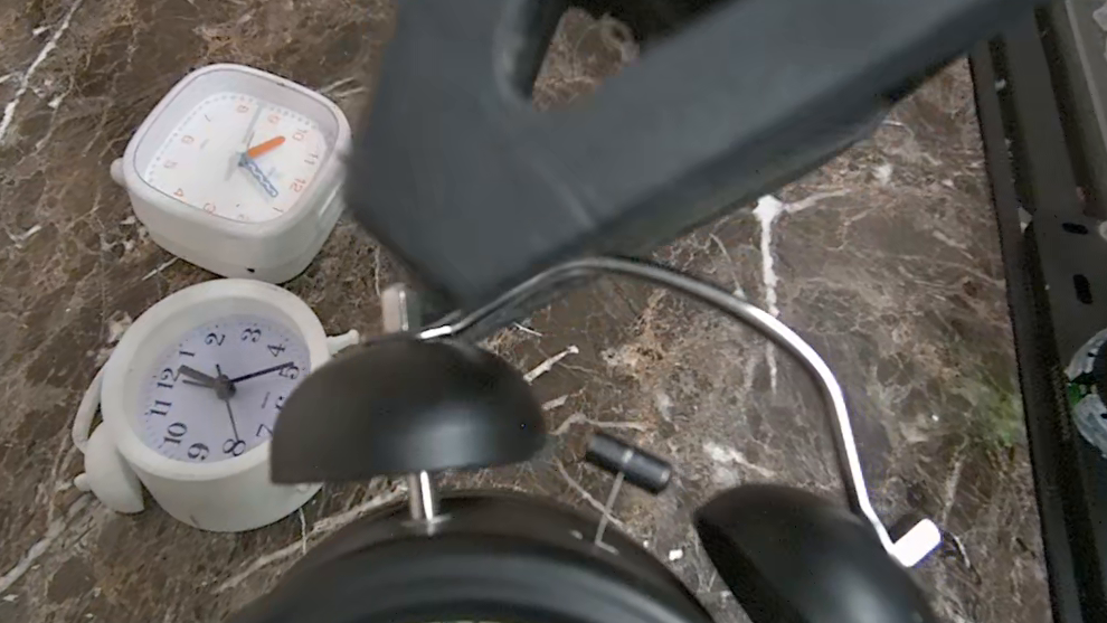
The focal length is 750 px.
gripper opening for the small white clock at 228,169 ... 3.9 inches.
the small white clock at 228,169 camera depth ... 13.7 inches.
